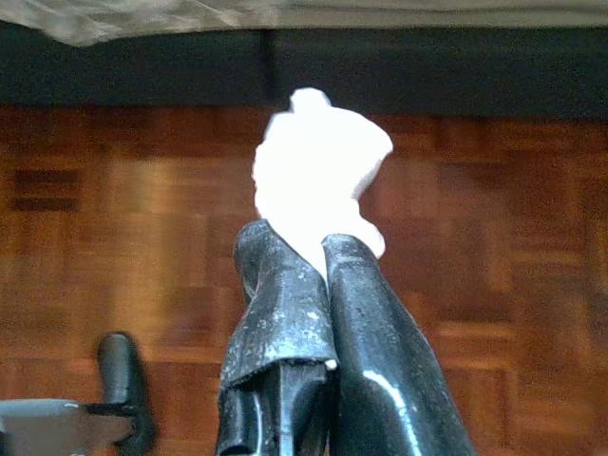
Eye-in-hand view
sensor-to-pixel (x=111, y=290) distance: 0.666 m
the parquet floor at (x=114, y=190) distance from viewpoint: 0.706 m
measured depth of the crumpled white wad at (x=317, y=161): 0.110 m
more distant: pixel (x=361, y=246) or pixel (x=1, y=387): pixel (x=1, y=387)
lens-to-pixel (x=424, y=189) distance: 0.724 m
